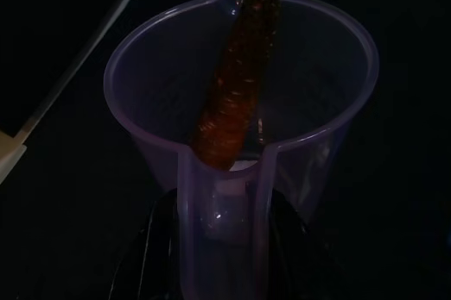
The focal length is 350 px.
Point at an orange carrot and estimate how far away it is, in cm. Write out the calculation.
Location: (238, 71)
Edges: (222, 52), (265, 66)
Apparent size = sqrt((265 - 222)^2 + (66 - 52)^2) = 45 px
Actual size: about 1.5 cm
Distance from the camera = focal length * actual size / apparent size = 350 * 1.5 / 45 = 11.7 cm
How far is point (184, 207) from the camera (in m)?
0.086
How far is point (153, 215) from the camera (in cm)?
8.6
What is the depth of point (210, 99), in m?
0.116
